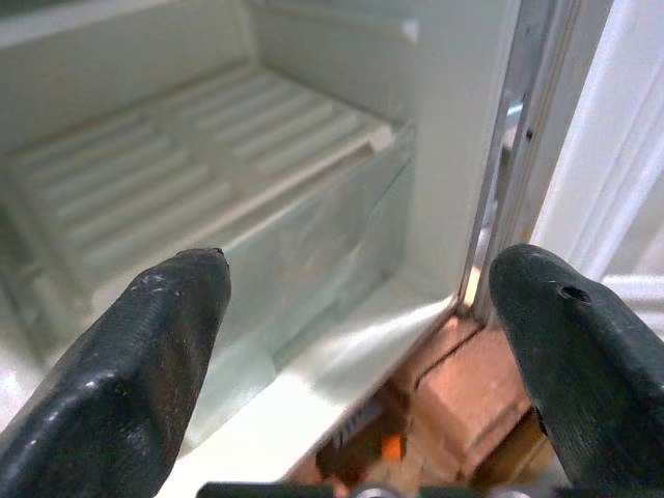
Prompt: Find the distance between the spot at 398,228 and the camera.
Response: 0.521 m

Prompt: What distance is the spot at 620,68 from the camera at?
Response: 0.266 m

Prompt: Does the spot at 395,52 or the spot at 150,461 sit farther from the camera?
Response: the spot at 395,52

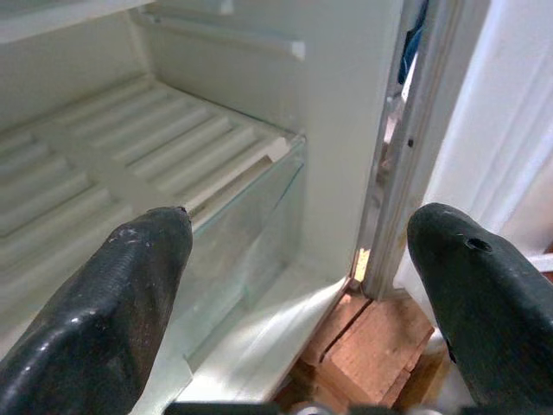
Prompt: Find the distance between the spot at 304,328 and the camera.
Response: 0.454 m

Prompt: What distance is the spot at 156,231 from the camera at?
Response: 0.080 m

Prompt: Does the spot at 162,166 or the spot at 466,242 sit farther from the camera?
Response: the spot at 162,166

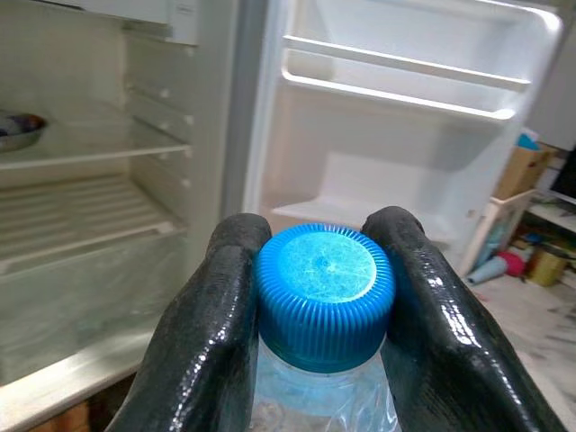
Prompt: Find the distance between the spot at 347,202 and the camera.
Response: 0.628 m

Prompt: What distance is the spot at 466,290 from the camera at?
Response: 0.067 m

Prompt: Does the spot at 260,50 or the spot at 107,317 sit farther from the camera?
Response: the spot at 107,317

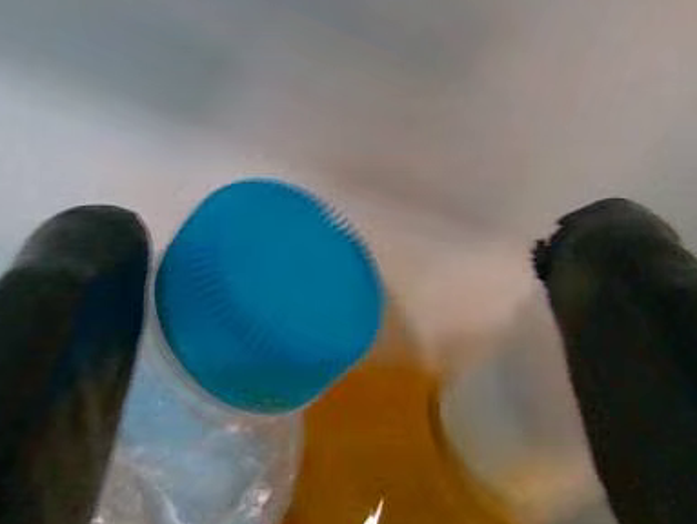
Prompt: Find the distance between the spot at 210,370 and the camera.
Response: 0.092 m

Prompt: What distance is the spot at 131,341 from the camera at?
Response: 0.090 m

